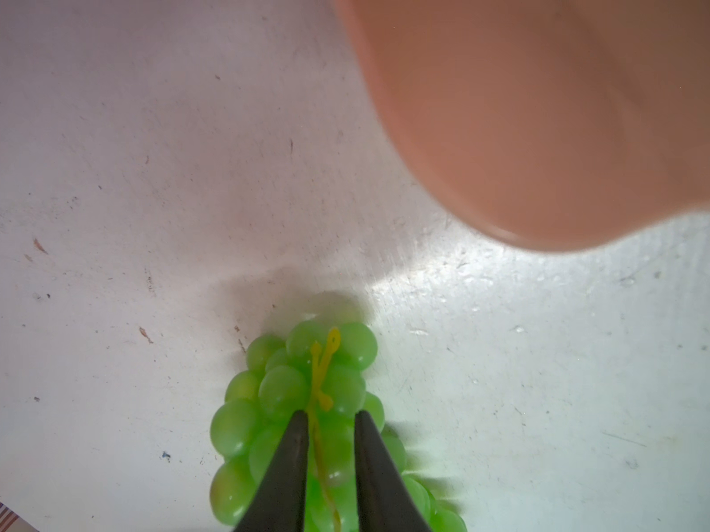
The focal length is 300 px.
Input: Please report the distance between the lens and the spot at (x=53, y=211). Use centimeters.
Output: Estimated at 12.4cm.
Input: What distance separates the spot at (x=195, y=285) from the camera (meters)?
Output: Roughly 0.135m.
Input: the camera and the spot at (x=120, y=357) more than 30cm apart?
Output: Nope
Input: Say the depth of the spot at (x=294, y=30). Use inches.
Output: 3.5in from the camera.
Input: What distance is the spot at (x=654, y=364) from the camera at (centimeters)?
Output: About 13.0cm.
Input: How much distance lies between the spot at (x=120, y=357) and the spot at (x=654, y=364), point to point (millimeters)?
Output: That's roughly 258mm.
